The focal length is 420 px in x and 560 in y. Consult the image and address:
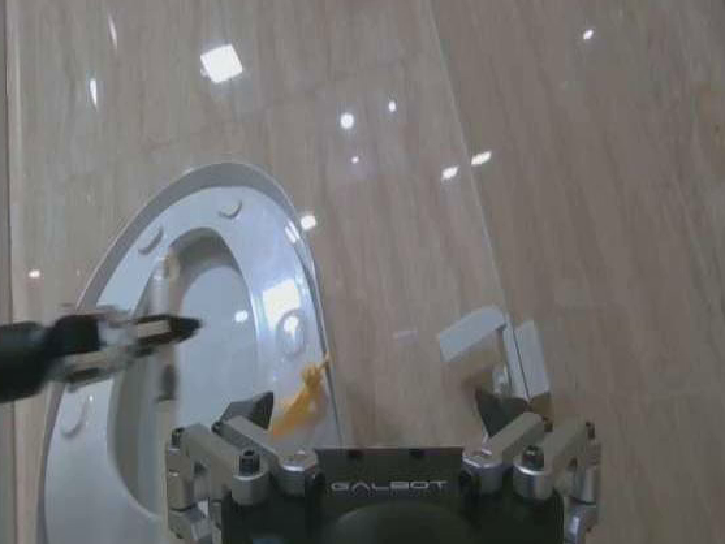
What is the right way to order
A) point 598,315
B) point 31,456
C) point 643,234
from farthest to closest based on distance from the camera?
point 31,456
point 598,315
point 643,234

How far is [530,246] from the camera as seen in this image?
1.890ft

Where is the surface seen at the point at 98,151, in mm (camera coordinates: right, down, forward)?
(-601, -206, 960)

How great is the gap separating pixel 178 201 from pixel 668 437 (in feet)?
2.030

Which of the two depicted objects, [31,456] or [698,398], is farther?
[31,456]

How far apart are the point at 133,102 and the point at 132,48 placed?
110mm

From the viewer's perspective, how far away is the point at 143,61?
3.250 ft

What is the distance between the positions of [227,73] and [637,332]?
35.04 inches

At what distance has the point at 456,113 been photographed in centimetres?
85.9

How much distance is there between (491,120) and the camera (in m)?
0.654

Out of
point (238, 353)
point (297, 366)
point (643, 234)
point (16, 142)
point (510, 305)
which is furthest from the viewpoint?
point (16, 142)

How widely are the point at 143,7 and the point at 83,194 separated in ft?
1.218

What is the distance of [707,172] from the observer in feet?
0.827

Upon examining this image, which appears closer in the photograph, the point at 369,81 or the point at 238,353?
the point at 238,353

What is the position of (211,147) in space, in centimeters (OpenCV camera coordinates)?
(-32.9, -20.3, 92.5)

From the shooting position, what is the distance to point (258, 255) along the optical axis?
539mm

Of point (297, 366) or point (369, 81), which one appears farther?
point (369, 81)

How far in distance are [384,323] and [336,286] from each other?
0.109 meters

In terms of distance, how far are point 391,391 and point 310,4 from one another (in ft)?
2.184

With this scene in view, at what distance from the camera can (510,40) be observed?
509mm

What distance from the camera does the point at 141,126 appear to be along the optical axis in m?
0.958

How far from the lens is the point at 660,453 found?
340 millimetres

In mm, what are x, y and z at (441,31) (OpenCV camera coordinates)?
(161, -363, 855)
